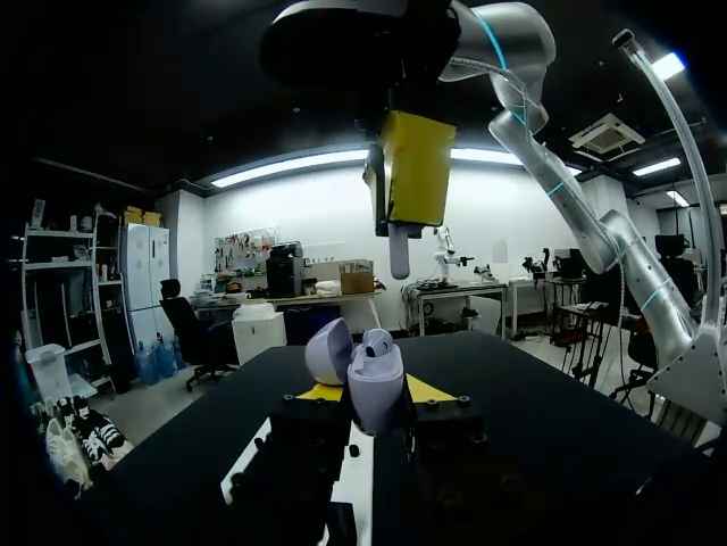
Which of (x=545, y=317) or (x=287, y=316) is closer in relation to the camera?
(x=287, y=316)

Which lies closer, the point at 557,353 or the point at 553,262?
the point at 557,353

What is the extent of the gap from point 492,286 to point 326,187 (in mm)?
2514

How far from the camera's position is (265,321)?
78.95 inches

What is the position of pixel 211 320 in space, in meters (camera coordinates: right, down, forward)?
(-2.614, 0.522, 3.040)

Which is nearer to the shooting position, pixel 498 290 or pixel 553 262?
pixel 498 290

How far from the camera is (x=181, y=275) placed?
2.584m

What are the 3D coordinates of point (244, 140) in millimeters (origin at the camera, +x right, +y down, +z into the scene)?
(-1966, -2122, 2600)

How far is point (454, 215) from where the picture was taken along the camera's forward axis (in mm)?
3123

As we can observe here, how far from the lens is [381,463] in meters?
0.213

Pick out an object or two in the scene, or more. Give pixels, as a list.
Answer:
- pale earbud [399,248]
- case [370,378]

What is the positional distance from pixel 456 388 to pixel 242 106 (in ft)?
11.748

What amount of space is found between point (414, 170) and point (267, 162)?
357.8 centimetres

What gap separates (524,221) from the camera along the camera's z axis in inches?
122.36

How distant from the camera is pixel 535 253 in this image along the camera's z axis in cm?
311.1

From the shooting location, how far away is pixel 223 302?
8.312 ft

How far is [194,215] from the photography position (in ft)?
9.517

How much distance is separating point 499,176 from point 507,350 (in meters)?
3.563
